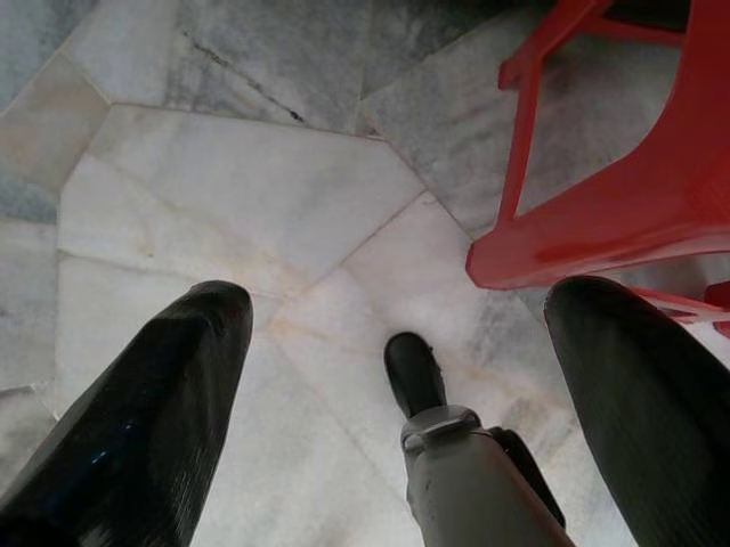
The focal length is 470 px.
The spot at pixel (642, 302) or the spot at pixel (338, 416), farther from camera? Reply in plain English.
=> The spot at pixel (338, 416), by depth.
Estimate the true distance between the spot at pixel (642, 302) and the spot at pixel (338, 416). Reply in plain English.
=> Around 61.5 cm, point to point.
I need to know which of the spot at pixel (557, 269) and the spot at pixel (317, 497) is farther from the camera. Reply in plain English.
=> It would be the spot at pixel (317, 497).
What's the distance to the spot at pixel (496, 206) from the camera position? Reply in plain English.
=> Approximately 66.4 cm.
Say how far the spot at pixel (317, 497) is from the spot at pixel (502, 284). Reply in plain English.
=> Looks like 39.2 cm.
